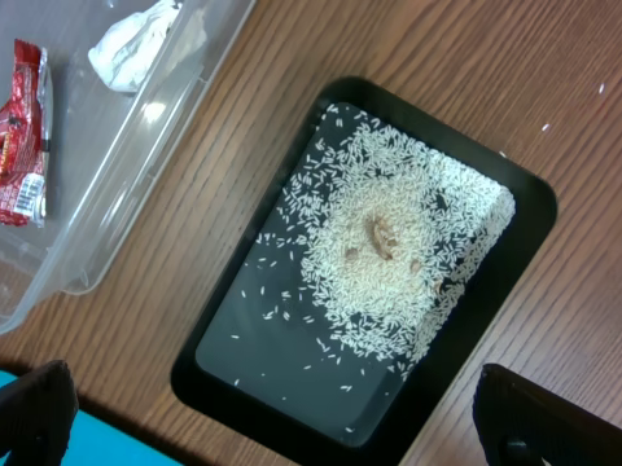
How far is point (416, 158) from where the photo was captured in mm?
333

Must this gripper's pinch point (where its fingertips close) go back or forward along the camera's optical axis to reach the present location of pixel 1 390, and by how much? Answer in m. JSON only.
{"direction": "back", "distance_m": 0.023}

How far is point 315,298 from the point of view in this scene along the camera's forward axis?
34.4 centimetres

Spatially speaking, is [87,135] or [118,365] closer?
[87,135]

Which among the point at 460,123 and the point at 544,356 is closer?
the point at 460,123

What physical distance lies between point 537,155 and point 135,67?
30.7 centimetres

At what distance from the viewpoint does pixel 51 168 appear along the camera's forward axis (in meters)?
0.318

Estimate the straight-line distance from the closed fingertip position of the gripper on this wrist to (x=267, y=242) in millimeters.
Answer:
244

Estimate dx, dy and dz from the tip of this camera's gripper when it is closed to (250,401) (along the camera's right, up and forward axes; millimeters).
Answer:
(-43, -109, 260)

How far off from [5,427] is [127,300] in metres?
0.291

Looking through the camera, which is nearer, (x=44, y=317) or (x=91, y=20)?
(x=91, y=20)

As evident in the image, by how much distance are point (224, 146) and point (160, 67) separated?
103 mm

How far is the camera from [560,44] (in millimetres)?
330

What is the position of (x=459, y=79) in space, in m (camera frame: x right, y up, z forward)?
(0.112, 0.117, 0.329)

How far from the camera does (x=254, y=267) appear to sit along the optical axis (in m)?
0.338

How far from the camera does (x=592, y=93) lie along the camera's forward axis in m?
0.336

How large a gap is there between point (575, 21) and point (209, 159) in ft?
0.964

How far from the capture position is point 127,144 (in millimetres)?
251

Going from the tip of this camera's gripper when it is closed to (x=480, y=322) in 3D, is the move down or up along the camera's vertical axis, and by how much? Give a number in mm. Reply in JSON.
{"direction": "down", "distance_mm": 32}

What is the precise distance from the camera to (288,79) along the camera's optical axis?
322mm

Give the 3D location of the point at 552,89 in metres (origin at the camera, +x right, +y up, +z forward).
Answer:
(0.182, 0.109, 0.334)

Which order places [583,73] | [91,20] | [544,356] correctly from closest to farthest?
[91,20] < [583,73] < [544,356]

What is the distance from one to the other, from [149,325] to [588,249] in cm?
36.2

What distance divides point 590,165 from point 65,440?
384 millimetres

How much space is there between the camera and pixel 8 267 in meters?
0.328

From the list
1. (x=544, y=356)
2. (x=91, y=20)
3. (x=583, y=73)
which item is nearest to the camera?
(x=91, y=20)

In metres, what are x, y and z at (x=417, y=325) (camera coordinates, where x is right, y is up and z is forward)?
(0.086, -0.076, 0.352)
